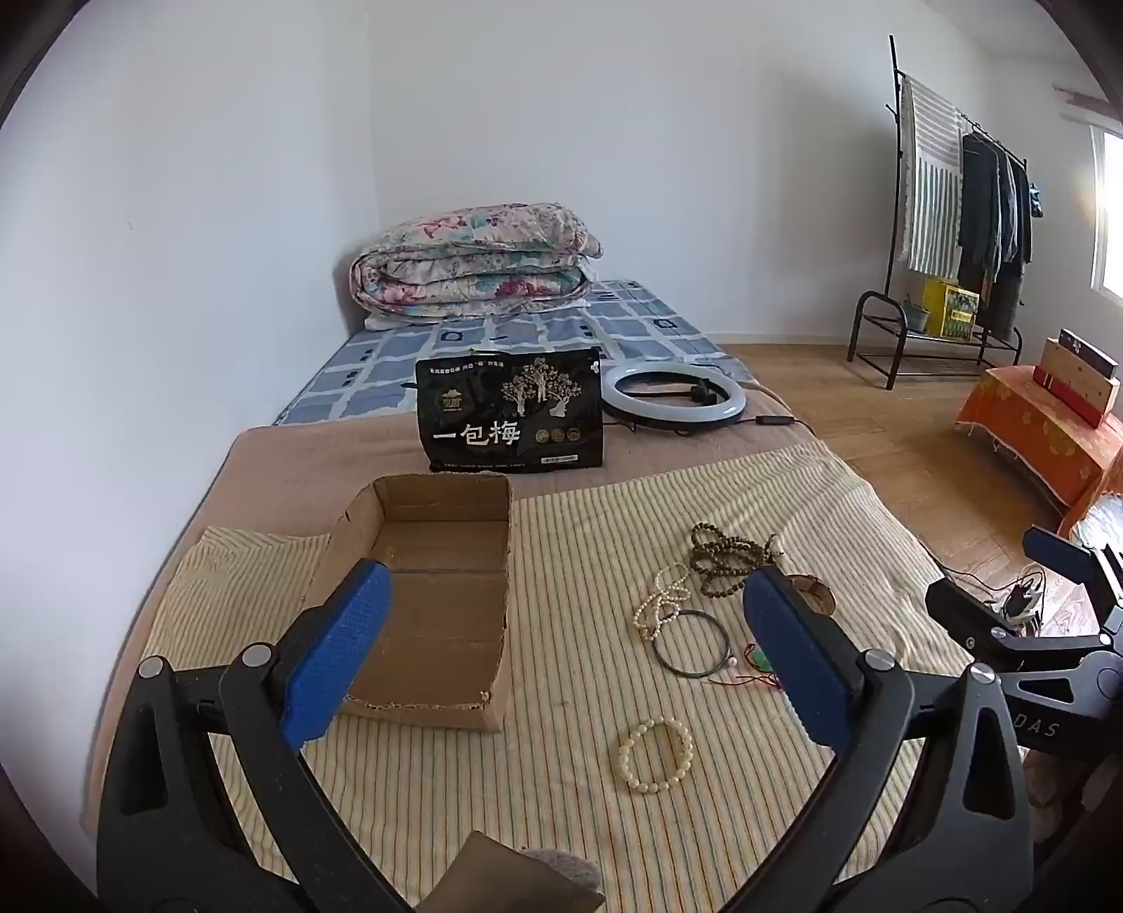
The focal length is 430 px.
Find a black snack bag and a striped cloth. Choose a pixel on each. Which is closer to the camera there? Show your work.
Black snack bag: at (489, 410), depth ~ 54.6 cm
Striped cloth: at (411, 791), depth ~ 22.7 cm
Depths: 22.7 < 54.6
Closer: striped cloth
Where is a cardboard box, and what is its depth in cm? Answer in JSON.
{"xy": [439, 664], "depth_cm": 32.3}
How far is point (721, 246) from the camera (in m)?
1.692
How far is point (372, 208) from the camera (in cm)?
136.4
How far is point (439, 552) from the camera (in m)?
0.436
